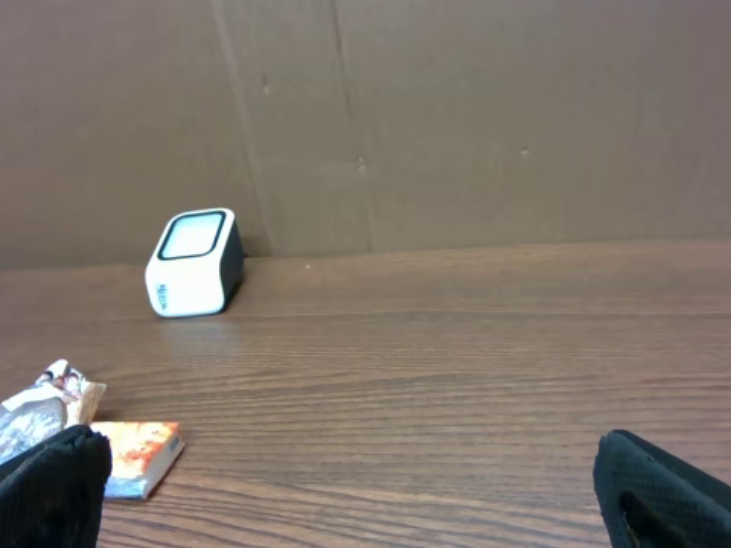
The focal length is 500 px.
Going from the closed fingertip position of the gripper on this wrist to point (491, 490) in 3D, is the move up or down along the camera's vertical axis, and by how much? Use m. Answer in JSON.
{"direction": "down", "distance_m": 0.097}

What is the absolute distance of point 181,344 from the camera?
51.2 cm

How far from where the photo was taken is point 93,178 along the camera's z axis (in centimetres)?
72.6

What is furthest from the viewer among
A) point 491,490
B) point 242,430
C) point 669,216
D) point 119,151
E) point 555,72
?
point 119,151

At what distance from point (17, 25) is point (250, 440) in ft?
2.120

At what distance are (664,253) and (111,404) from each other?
576 millimetres

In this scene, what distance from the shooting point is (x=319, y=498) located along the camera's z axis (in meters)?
0.314

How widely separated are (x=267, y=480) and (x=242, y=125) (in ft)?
1.475

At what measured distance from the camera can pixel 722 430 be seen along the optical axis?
1.033 feet

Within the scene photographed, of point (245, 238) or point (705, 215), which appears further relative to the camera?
point (245, 238)

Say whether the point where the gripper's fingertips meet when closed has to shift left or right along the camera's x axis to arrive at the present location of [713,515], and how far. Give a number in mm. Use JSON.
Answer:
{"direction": "right", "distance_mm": 47}

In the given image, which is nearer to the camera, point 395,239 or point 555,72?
point 555,72

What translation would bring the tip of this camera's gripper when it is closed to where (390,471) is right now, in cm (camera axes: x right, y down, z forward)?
(1.8, 9.5, 23.0)

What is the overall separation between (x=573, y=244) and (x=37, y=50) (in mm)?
738

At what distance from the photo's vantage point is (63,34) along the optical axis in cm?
63.0

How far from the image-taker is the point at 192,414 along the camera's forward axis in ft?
1.333

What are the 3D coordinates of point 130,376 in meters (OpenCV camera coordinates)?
(-0.227, 0.099, 0.473)

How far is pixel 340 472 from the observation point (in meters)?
0.331

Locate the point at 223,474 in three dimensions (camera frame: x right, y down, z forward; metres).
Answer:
(-0.099, 0.140, 0.343)

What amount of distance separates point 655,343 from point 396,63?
383 millimetres

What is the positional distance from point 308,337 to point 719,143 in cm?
46.9

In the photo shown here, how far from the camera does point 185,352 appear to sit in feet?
1.635

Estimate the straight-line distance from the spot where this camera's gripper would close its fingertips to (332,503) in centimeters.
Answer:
24.1

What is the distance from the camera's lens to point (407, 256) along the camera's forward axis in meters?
0.628

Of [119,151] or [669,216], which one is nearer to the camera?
[669,216]

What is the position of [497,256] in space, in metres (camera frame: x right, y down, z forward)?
(0.156, -0.021, 0.589)

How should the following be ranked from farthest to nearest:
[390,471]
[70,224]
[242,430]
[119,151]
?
[70,224]
[119,151]
[242,430]
[390,471]
